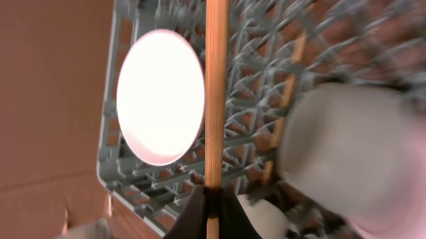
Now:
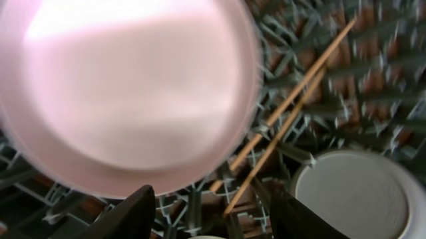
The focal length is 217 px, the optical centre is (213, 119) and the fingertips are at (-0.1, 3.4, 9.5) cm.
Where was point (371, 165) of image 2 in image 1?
[322, 94]
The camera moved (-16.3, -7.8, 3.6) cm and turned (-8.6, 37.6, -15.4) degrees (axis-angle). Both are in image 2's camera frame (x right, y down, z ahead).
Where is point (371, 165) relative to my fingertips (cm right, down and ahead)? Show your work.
Match in image 1: (322, 94)
Lens distortion: small
Corrected for the turn = (322, 94) rotated by (8.6, -37.6, 15.4) degrees = (180, 73)
Disparity in x = 180 - 371 = -191 px
Pixels from centre = 180 - 213 = -33 px
Depth = (focal length * move right - pixels from centre * move ahead) / disparity = (217 * (-16.3) - (-33) * 3.6) / (-191) = (-3537.1 - (-118.8)) / (-191) = -3418.3 / (-191) = 17.9 cm
Right of the camera: about 13.2 cm
Down from the camera: about 3.8 cm
From the fingertips = (right, down, depth) - fingertips = (13.2, 3.8, 17.9) - (-0.1, 3.4, 9.5) = (13.3, 0.4, 8.4) cm
If I closed now, would that point be between the fingertips? no
